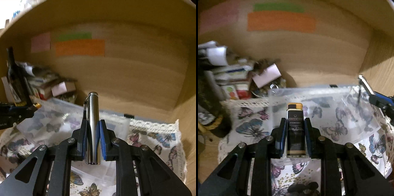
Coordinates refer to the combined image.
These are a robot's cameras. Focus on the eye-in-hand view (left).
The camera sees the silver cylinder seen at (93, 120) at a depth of 4 in.
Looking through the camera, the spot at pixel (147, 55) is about 10 in away.
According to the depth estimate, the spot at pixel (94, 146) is 4 in from the camera.
